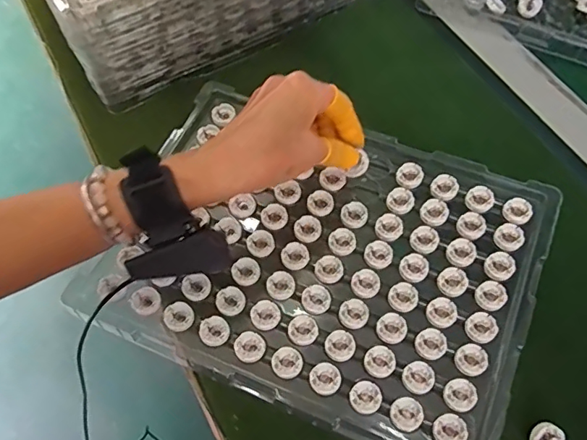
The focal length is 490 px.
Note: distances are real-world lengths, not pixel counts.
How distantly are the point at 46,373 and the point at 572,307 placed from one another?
42.85 inches

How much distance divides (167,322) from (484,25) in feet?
1.484

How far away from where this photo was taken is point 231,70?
1.775 feet

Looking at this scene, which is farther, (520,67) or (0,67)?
(0,67)

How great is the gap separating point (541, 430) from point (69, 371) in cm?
103.2

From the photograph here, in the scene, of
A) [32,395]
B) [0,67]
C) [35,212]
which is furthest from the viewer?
[0,67]

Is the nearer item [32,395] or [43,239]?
[43,239]

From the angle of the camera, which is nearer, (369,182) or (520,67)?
(369,182)

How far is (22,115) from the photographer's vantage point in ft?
5.072

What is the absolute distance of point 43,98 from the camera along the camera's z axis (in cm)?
156.0

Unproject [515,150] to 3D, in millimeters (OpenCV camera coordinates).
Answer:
(212, -66, 472)

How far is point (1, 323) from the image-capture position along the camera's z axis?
1152 mm

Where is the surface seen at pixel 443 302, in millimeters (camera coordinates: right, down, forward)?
(118, 65, 381)

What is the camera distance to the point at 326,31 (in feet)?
1.803

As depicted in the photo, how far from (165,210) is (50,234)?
73 mm

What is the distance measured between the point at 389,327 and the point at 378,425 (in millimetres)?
74

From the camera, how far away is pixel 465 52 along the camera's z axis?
1.770 ft

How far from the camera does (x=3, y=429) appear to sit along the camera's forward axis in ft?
3.384

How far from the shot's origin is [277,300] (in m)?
0.392

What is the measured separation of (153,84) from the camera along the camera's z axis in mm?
509

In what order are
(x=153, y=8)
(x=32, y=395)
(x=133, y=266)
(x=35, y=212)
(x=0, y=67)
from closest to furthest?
(x=35, y=212) < (x=133, y=266) < (x=153, y=8) < (x=32, y=395) < (x=0, y=67)

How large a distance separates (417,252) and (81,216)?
0.256 meters

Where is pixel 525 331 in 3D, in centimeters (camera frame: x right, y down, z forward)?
(17.5, 8.4, 36.1)
